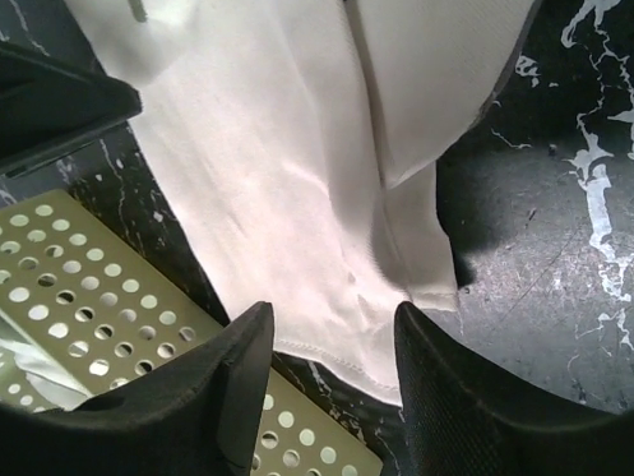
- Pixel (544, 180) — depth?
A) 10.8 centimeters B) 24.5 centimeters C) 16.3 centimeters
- C
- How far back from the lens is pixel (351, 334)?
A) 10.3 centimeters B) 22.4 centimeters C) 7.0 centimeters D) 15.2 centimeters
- B
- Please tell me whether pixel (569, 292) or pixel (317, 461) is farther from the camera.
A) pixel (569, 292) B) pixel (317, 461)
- B
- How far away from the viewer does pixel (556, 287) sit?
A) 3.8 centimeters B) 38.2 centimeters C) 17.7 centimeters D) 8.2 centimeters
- C
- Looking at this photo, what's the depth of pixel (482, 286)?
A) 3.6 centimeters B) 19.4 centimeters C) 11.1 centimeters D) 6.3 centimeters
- B
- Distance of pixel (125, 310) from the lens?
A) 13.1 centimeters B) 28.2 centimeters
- B
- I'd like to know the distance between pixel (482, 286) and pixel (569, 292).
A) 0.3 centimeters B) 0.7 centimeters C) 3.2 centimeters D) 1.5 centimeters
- C
